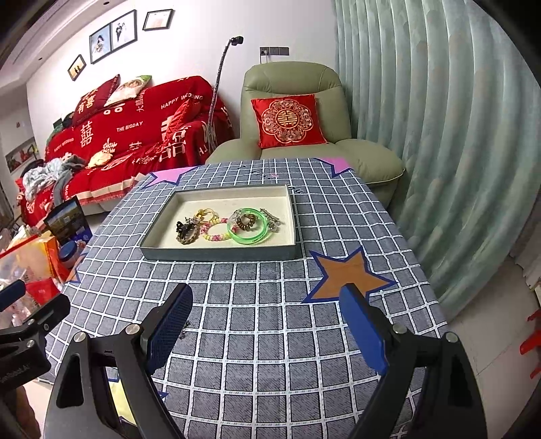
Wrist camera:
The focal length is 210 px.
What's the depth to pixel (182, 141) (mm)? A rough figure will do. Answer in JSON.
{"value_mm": 1009}
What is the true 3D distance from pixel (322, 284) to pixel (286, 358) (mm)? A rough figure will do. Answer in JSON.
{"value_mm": 132}
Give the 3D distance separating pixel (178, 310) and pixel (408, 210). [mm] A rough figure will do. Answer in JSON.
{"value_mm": 1077}
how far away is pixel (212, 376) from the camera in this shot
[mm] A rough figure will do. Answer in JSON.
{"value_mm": 209}
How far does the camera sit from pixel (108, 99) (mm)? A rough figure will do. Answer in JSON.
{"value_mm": 1251}
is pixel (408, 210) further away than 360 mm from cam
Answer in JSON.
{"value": true}
